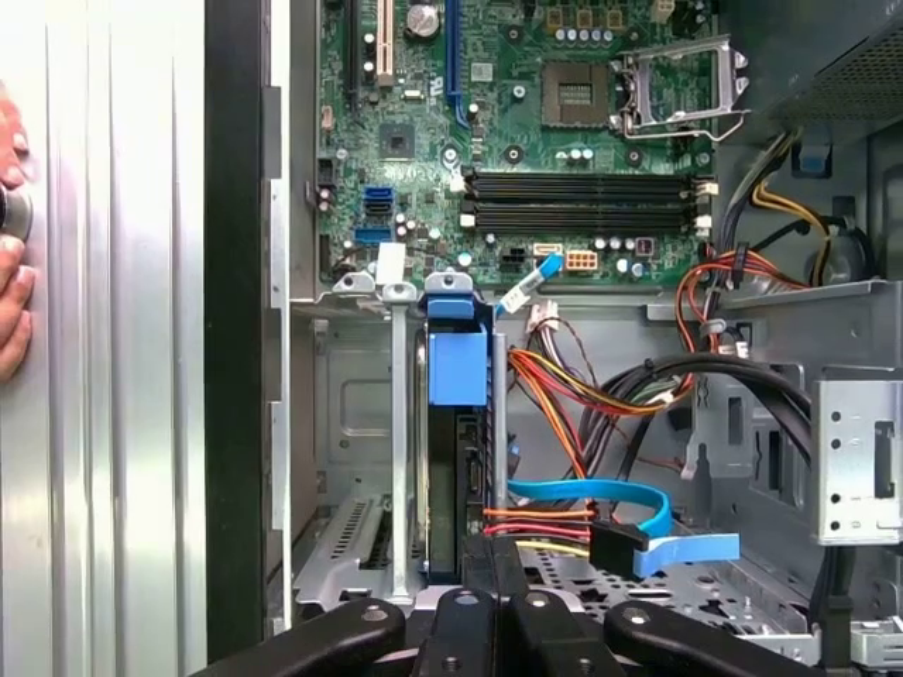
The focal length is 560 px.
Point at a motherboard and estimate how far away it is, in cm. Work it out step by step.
Location: (477, 148)
Edge pixels: (319, 144), (711, 144)
Size in the image = 711 - 319 = 392 px
Real size ≈ 24.2 cm
Distance from the camera = focal length * real size / size in the image = 560 * 24.2 / 392 = 34.6 cm
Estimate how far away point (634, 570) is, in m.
0.156
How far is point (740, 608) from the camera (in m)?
0.238
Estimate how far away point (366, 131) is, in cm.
33.9
